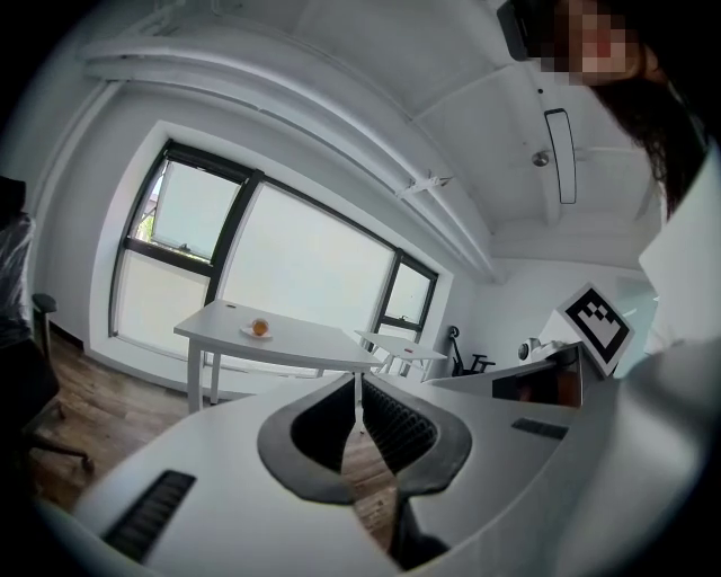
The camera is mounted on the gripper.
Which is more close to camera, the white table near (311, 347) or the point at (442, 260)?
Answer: the white table near (311, 347)
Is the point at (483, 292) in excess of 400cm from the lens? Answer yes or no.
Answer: no
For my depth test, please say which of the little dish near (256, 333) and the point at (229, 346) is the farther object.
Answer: the little dish near (256, 333)
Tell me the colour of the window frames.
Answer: The window frames are black.
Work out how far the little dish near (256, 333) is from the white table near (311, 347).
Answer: 25cm
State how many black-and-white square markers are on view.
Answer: Just one.
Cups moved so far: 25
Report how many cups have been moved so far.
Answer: 25 cups.
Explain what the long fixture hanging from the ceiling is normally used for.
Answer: It is normally used to light the room.
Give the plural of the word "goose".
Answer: Geese.
